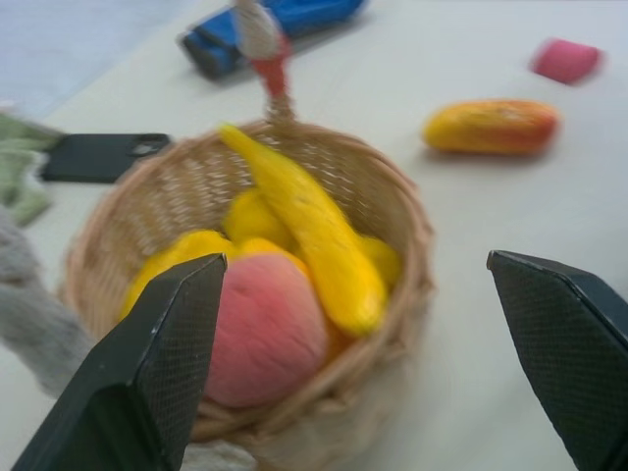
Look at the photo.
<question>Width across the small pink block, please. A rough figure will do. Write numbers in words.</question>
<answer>Three inches.</answer>
